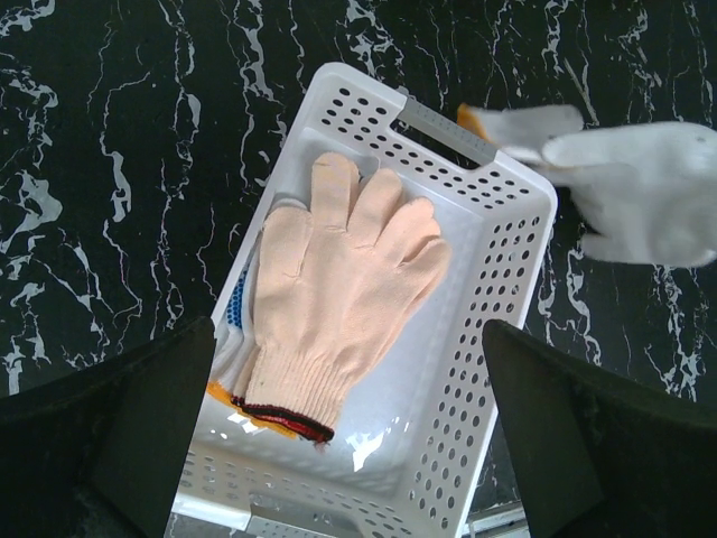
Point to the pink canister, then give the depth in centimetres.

Not in this picture.

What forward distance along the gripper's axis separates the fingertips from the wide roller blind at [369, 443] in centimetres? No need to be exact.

Not in the image.

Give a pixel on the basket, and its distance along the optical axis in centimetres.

[510, 304], 34 cm

